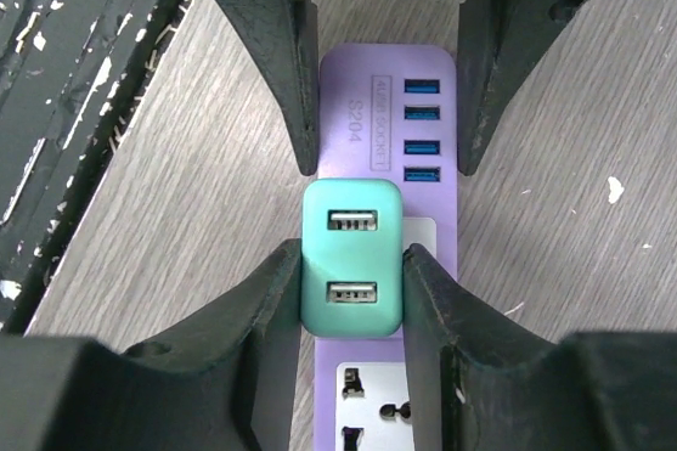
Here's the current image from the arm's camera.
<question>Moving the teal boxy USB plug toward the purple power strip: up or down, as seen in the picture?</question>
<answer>up</answer>
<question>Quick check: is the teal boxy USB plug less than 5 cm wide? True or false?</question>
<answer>True.</answer>
